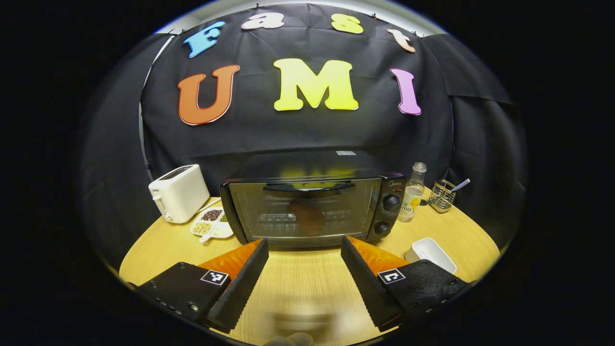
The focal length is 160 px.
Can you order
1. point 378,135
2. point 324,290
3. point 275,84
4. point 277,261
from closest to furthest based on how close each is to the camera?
1. point 324,290
2. point 277,261
3. point 275,84
4. point 378,135

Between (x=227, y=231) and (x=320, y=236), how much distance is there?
24.0cm

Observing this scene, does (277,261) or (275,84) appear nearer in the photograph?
(277,261)

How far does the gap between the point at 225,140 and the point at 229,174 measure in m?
0.154

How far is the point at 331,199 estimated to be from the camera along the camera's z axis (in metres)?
0.243

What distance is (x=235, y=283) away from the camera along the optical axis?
0.062 metres

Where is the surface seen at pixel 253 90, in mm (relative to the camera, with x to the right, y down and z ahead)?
(-202, -375, 479)

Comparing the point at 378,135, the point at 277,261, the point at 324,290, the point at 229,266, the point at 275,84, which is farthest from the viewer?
the point at 378,135

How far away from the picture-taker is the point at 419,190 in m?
0.305

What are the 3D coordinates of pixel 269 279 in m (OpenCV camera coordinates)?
(-0.068, 0.217, 0.219)

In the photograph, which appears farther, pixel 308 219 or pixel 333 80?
pixel 333 80

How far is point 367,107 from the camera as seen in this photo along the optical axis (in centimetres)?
53.7

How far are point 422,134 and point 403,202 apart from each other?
1.693ft

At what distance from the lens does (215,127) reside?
0.501 m

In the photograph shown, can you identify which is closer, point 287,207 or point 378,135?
point 287,207

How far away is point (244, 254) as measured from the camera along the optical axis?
0.341ft

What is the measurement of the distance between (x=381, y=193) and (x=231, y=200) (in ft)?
0.832

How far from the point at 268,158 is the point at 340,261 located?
0.313 m

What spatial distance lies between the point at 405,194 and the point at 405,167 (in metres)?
0.406

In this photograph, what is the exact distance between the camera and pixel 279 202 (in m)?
0.245

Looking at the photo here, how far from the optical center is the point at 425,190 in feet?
1.624

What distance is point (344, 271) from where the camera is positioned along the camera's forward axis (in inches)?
9.21

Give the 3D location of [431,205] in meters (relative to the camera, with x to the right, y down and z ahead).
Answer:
(0.430, 0.115, 0.391)
